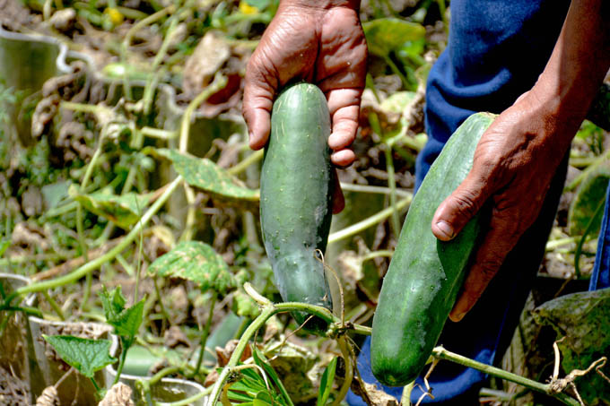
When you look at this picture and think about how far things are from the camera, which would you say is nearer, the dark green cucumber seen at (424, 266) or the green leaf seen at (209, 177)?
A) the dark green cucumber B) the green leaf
A) the dark green cucumber
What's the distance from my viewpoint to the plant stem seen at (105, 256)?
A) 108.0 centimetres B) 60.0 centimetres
A) 108.0 centimetres
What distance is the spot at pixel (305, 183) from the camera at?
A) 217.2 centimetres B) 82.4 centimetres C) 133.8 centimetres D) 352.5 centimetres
B) 82.4 centimetres
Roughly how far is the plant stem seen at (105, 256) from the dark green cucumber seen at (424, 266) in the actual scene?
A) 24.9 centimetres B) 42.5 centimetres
B) 42.5 centimetres
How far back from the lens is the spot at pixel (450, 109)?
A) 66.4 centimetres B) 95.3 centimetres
B) 95.3 centimetres
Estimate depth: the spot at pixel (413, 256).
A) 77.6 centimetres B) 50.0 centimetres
A) 77.6 centimetres
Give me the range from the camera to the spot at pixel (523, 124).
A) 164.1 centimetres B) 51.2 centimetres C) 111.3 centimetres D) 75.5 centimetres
D) 75.5 centimetres
